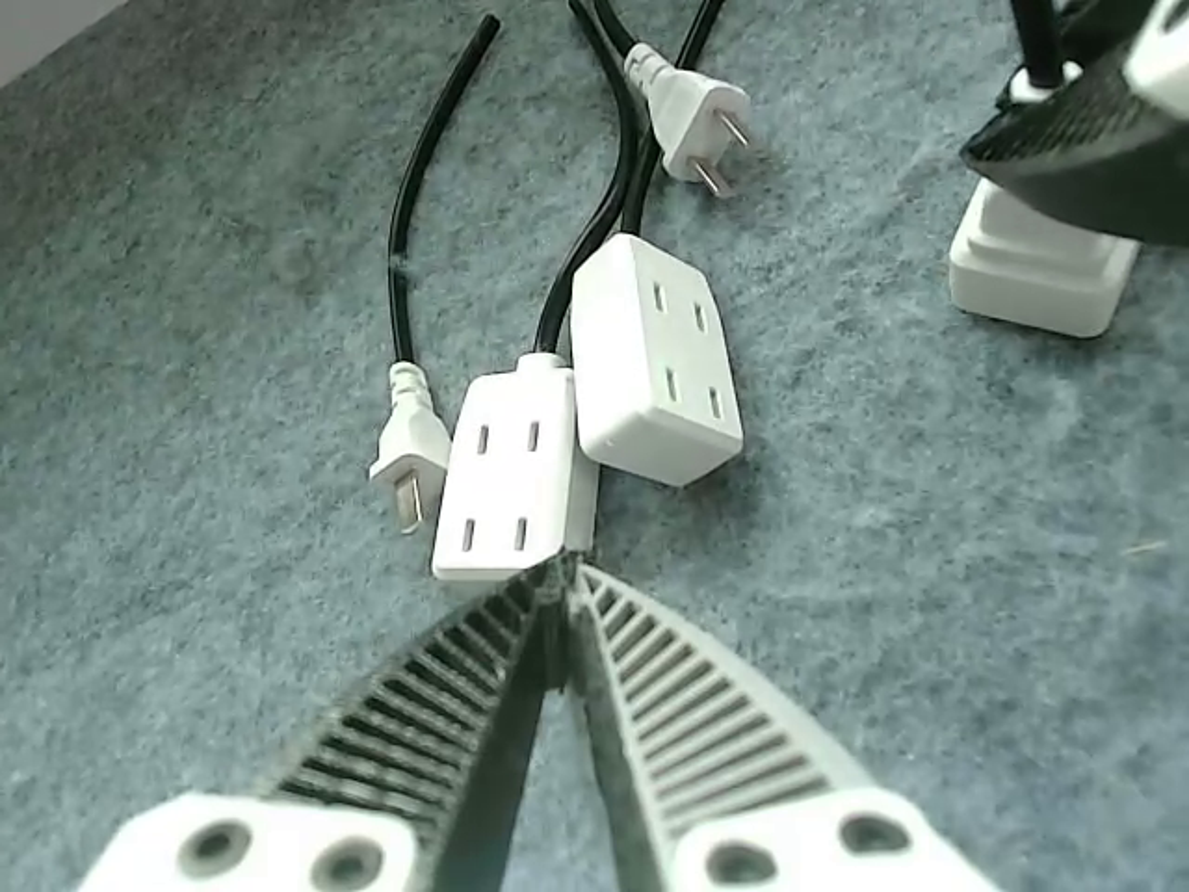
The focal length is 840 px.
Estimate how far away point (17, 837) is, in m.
0.217
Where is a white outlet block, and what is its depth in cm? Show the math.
Pixel: (506, 487)
Edge pixels: (449, 461), (597, 477)
Size in pixels = sqrt((597 - 449)**2 + (477 - 461)**2) = 149 px
Real size ~ 3.2 cm
Distance from the camera = focal length * real size / size in pixels = 840 * 3.2 / 149 = 18.0 cm
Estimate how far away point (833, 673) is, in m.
0.156
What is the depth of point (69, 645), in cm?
23.5
